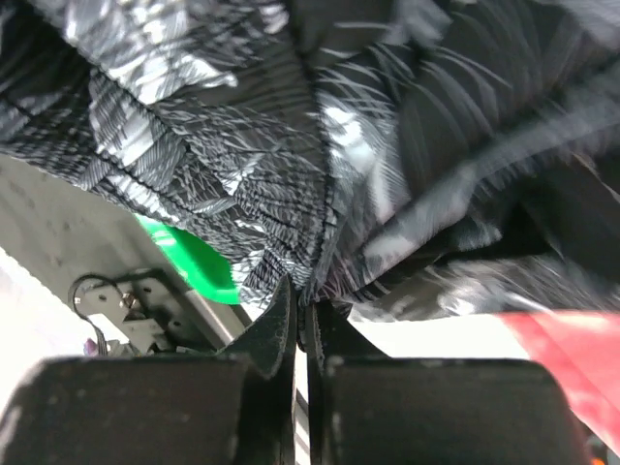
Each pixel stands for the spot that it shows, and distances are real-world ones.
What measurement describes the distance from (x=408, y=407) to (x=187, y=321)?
0.285 m

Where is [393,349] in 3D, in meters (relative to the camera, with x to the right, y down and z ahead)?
(0.068, 0.092, 0.300)

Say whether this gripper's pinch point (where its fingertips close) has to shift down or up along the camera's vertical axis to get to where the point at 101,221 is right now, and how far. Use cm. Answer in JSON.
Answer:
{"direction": "up", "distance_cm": 2.8}

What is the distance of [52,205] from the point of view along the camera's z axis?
231mm

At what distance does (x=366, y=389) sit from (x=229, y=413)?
0.47 inches

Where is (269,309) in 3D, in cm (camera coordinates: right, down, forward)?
(-1.1, 2.2, 10.7)

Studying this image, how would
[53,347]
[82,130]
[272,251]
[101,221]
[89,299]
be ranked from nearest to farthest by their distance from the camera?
[82,130] → [272,251] → [101,221] → [89,299] → [53,347]

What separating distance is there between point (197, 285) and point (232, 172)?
0.205 feet

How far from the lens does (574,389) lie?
194 mm

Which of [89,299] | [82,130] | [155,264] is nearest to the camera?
[82,130]

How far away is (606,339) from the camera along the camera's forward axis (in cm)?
19.7

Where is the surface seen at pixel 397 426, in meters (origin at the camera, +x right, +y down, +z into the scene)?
(0.007, 0.016, 0.031)

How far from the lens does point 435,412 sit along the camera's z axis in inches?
1.24

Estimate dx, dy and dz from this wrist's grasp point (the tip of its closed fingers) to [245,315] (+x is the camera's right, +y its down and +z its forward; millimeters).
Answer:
(-47, 43, 146)

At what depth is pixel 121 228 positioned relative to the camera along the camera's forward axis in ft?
0.788

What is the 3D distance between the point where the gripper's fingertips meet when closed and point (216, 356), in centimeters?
11.4

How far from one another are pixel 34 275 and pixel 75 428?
0.307 m

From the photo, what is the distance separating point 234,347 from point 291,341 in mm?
13

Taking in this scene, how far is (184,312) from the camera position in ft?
0.938

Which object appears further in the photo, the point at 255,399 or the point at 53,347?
the point at 53,347

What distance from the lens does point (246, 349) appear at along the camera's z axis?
0.263ft

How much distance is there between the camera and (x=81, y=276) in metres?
0.270

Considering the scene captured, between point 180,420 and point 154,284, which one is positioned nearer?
point 180,420

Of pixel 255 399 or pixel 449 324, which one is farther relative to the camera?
pixel 449 324

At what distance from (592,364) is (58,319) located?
377 millimetres

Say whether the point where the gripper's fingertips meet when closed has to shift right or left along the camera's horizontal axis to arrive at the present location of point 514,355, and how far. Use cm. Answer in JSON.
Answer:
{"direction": "right", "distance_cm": 16.2}

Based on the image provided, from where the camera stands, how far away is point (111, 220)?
23.6 cm
